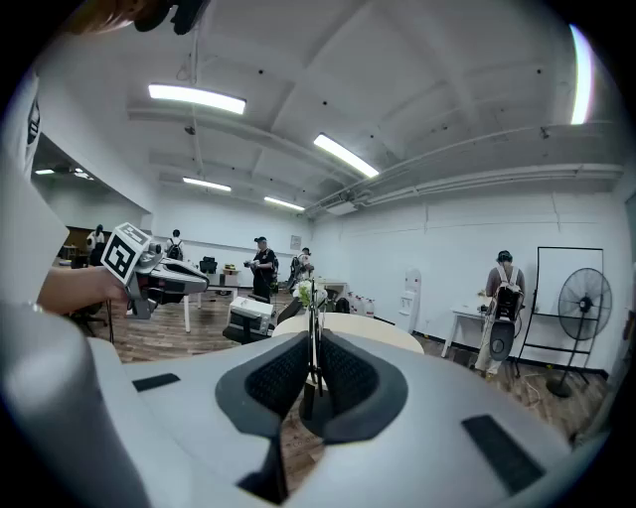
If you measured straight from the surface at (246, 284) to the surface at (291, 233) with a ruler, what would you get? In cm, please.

approx 233.9 cm

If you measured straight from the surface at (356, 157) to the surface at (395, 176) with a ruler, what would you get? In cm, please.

approx 128.8 cm

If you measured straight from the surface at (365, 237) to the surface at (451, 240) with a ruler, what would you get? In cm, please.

approx 201.5 cm

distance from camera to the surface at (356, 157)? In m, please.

The surface at (356, 157) sits about 1.898 m away.

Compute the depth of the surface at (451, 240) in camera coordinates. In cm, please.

I'd estimate 212.9 cm.

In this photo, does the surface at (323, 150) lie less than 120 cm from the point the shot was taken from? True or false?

False.

